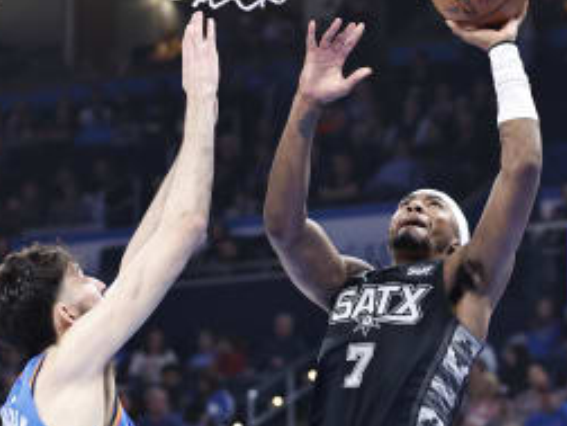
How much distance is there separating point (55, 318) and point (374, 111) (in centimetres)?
2047

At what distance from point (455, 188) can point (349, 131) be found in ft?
7.34

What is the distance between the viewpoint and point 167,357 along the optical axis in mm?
21577

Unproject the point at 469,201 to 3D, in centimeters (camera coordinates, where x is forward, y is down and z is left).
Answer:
(2310, -13, -210)

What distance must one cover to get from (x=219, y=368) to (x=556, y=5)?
345 inches

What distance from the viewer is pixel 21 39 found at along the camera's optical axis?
38.8m

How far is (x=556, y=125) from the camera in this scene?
25.1 m

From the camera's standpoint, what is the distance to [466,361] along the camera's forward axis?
603 centimetres

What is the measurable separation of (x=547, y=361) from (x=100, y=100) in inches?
455

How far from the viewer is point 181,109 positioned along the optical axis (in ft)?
90.2

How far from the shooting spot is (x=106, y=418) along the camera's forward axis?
508cm

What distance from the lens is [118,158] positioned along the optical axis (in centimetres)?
2672

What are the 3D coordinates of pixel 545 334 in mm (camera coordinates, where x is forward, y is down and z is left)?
(19857, 1186, -2562)

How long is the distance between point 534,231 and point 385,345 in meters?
15.3

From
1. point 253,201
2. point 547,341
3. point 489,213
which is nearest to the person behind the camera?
point 489,213

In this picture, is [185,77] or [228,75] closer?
[185,77]

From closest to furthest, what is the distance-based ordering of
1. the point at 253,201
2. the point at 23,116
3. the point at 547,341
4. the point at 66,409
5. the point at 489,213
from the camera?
the point at 66,409, the point at 489,213, the point at 547,341, the point at 253,201, the point at 23,116

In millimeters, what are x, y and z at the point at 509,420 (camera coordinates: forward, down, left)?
(17259, 1760, -1923)

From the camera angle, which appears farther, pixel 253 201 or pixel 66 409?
pixel 253 201

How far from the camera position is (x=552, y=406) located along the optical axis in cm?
1708

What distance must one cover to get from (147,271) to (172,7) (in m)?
30.3

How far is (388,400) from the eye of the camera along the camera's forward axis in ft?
19.5

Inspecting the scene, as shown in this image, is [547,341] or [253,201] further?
[253,201]
